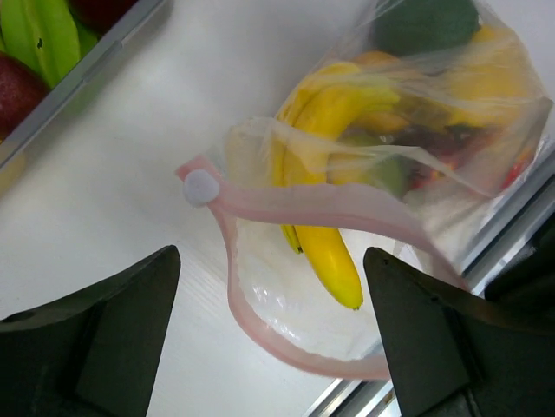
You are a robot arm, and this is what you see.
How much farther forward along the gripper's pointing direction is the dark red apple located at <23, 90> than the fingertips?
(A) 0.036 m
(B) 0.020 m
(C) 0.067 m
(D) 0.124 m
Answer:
D
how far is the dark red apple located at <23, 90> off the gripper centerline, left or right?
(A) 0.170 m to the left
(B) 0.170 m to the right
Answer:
A
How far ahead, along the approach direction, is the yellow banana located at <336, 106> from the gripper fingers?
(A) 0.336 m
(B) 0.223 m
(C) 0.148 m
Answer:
C
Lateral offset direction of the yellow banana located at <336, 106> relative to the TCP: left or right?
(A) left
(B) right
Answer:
B
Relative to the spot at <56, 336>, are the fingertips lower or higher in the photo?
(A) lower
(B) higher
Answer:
B
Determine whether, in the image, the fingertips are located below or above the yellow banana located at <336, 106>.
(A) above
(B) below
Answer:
B
